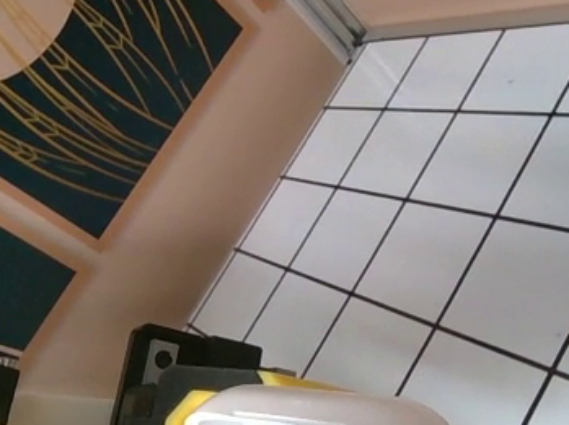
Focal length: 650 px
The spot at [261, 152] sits 0.829 meters from the camera.
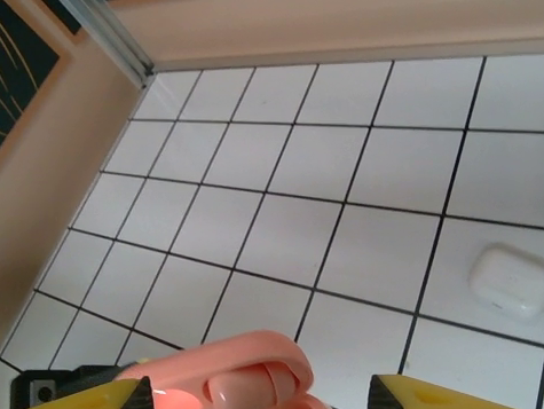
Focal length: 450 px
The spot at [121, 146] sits 0.703 meters from the camera.
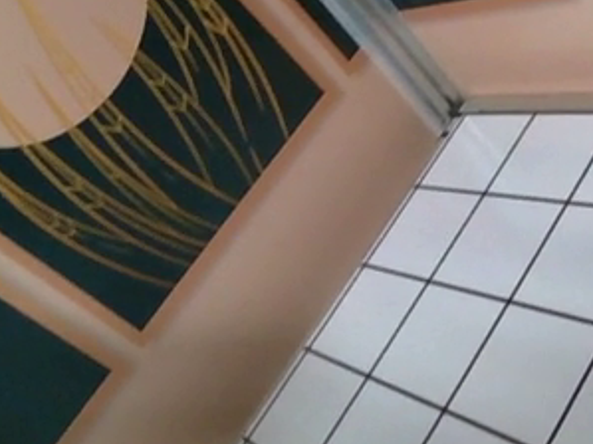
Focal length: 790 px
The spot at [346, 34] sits 0.838 meters from the camera.
